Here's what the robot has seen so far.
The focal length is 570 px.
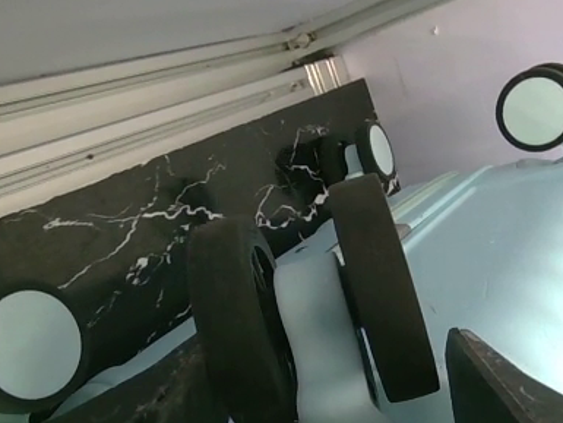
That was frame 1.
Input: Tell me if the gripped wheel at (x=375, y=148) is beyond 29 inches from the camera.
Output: No
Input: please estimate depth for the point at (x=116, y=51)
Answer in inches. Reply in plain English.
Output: From where the picture was taken, the point at (x=116, y=51) is about 15.5 inches away.
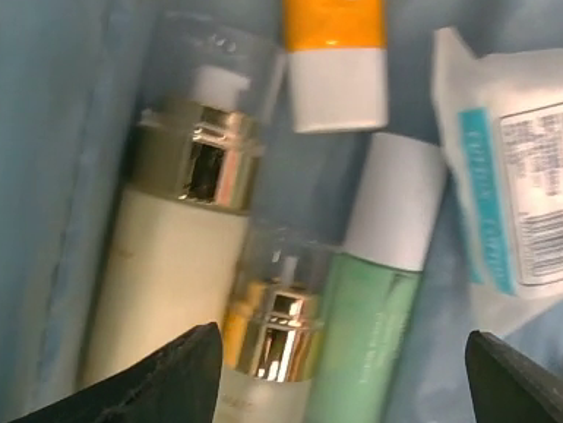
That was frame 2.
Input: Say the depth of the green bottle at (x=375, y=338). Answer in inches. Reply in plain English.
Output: Relative to the camera, the green bottle at (x=375, y=338) sits at a depth of 8.1 inches.
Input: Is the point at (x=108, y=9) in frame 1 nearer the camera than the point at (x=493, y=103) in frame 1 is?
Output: Yes
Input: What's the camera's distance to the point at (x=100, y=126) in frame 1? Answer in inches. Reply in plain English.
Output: Looking through the camera, the point at (x=100, y=126) in frame 1 is about 14.8 inches away.
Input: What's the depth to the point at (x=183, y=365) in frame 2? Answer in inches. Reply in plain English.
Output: The distance from the camera to the point at (x=183, y=365) in frame 2 is 4.5 inches.
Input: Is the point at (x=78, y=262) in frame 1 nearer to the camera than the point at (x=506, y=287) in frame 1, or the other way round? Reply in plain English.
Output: When the point at (x=506, y=287) in frame 1 and the point at (x=78, y=262) in frame 1 are compared by distance to the camera, the closer is the point at (x=506, y=287) in frame 1.
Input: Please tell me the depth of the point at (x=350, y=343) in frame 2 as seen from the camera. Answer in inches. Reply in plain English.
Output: In camera coordinates, the point at (x=350, y=343) in frame 2 has a depth of 8.2 inches.
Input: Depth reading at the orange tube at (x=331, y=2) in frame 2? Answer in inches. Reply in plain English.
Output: The scene depth at the orange tube at (x=331, y=2) in frame 2 is 7.9 inches.
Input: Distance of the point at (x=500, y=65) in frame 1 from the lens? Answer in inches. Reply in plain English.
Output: Measured from the camera, the point at (x=500, y=65) in frame 1 is 20.1 inches away.
